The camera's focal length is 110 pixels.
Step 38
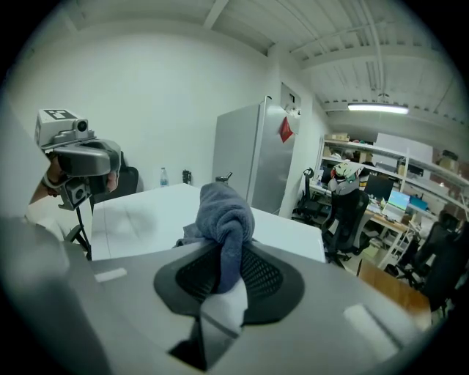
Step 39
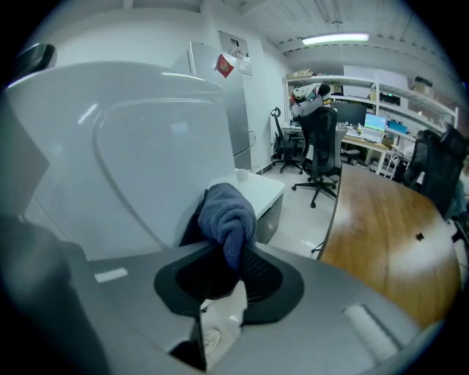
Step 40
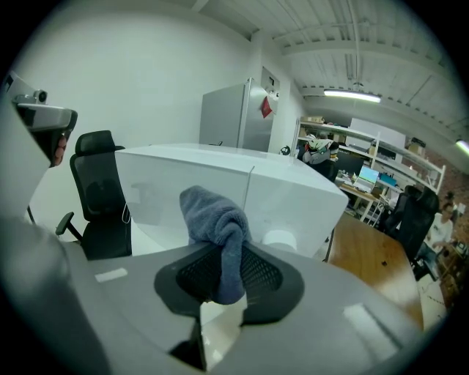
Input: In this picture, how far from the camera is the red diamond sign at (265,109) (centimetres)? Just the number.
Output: 79.0
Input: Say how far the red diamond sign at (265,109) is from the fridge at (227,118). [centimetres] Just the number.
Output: 32.6
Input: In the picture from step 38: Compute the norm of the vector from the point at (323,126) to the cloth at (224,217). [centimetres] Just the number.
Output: 344.2
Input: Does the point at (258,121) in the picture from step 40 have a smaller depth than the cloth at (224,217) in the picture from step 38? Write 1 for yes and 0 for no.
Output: 0
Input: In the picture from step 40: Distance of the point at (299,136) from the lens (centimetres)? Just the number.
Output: 256.5
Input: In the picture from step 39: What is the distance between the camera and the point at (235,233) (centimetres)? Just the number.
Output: 8.8
